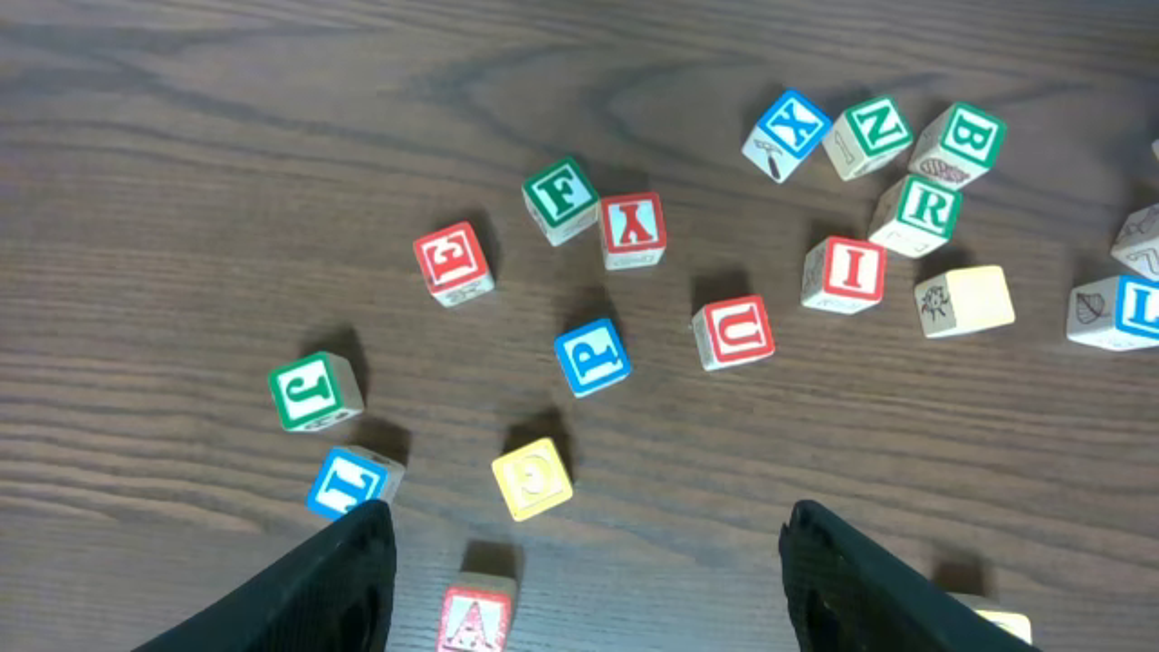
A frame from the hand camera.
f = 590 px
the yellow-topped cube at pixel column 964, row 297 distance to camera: 11 inches.
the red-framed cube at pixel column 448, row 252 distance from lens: 12 inches.
